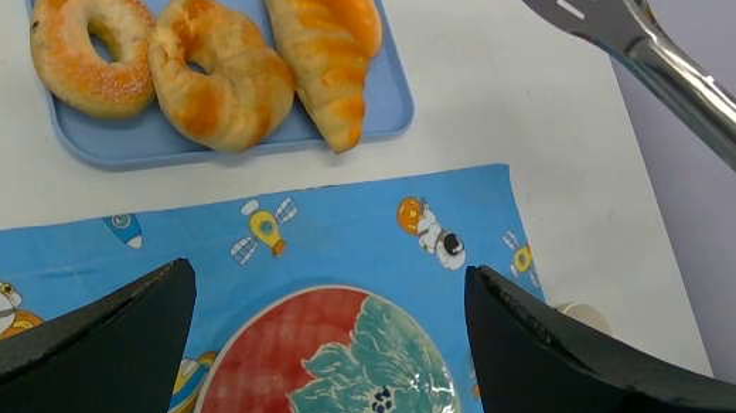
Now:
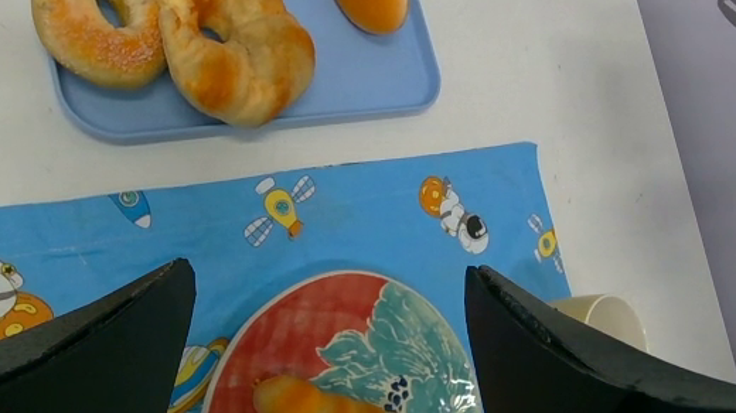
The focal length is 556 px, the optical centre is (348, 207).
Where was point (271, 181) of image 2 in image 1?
[255, 203]
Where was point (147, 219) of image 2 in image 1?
[139, 240]
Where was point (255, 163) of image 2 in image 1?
[240, 186]
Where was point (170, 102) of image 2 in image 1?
[160, 130]
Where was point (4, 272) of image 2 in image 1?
[4, 291]
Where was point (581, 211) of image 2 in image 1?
[554, 228]
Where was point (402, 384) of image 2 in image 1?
[385, 394]
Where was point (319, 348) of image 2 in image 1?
[304, 360]
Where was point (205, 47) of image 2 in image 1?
[192, 79]
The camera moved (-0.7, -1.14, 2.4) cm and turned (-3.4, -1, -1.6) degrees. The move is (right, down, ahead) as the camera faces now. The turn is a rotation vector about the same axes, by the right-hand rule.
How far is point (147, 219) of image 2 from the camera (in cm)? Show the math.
Match in image 1: (139, 240)
Lens distortion: small
With the camera's turn undone = (139, 240) rotated by (3.4, 1, 1.6) degrees = (150, 201)
Shift in y = 201 - 219 = -18 px
Pixels from centre = 201 - 207 = -6 px
Depth = (focal length × move down - pixels from centre × move ahead) / shift = (556 × (-1.14) - (-6) × 2.4) / (-18) = (-633.84 - (-14.4)) / (-18) = -619.44 / (-18) = 34.4 cm
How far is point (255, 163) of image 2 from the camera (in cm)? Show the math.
Match in image 1: (240, 186)
Lens distortion: small
With the camera's turn undone = (240, 186) rotated by (3.4, 1, 1.6) degrees = (251, 150)
Shift in y = 150 - 163 = -13 px
Pixels from centre = 150 - 207 = -57 px
Depth = (focal length × move down - pixels from centre × move ahead) / shift = (556 × (-1.14) - (-57) × 2.4) / (-13) = (-633.84 - (-136.8)) / (-13) = -497.04 / (-13) = 38.2 cm
